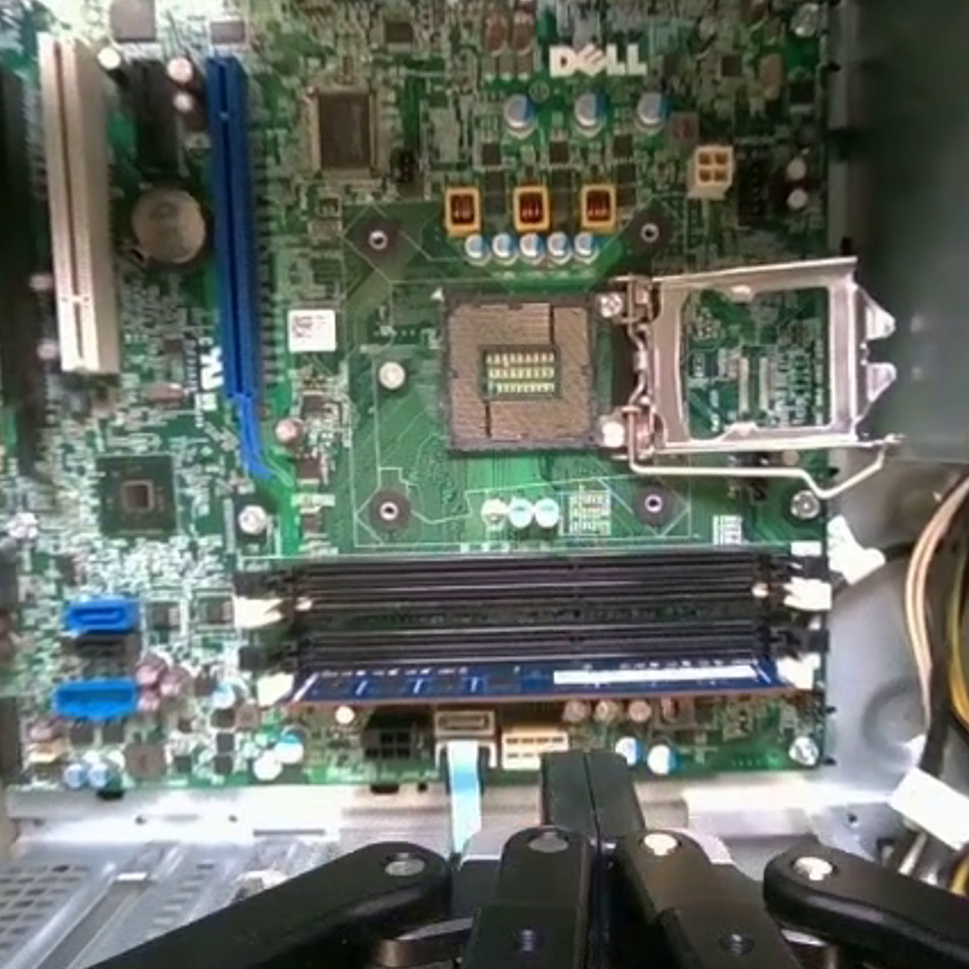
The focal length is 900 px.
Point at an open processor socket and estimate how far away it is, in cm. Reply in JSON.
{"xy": [527, 377], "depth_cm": 25.2}
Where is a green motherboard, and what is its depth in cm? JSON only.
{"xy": [379, 466], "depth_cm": 25.6}
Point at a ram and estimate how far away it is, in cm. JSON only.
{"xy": [541, 682], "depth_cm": 24.0}
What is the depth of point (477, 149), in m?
0.247
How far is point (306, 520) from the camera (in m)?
0.257
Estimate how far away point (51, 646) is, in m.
0.262
